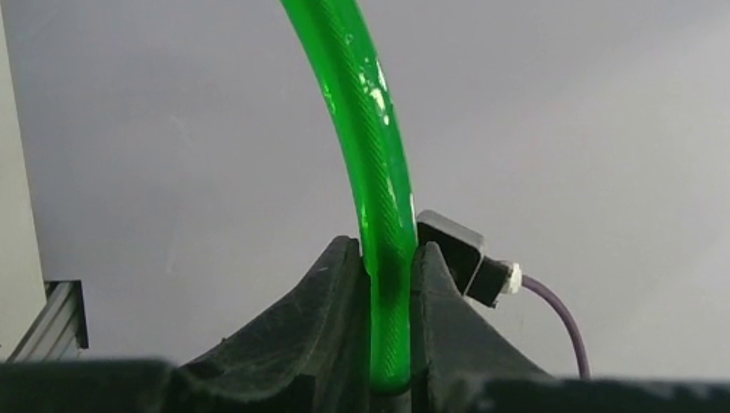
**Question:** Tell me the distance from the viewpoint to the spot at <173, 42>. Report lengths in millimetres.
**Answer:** It's roughly 583 mm from the lens.

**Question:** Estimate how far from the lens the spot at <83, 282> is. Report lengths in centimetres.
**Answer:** 71.6 cm.

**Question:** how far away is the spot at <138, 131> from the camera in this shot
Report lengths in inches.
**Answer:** Depth: 24.6 in.

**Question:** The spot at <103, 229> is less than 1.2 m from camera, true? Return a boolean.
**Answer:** true

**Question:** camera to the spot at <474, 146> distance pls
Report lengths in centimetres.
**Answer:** 65.8 cm or so.

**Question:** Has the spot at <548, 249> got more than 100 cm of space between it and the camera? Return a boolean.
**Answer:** false

